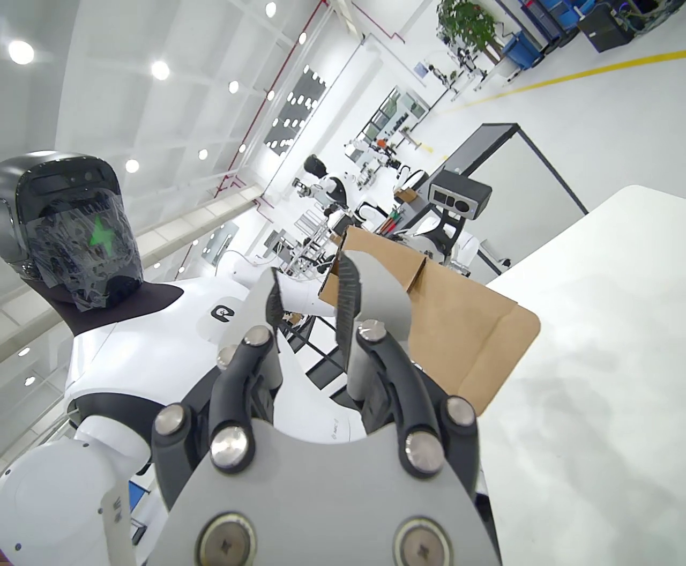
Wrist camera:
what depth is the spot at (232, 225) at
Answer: 692.4 centimeters, roughly.
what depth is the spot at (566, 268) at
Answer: 59.1 centimeters, roughly.
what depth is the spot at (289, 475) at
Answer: 5.4 centimeters, roughly.
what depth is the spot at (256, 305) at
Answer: 9.8 centimeters, roughly.
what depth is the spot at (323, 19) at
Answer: 571.5 centimeters, roughly.
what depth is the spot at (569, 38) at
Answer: 299.8 centimeters, roughly.
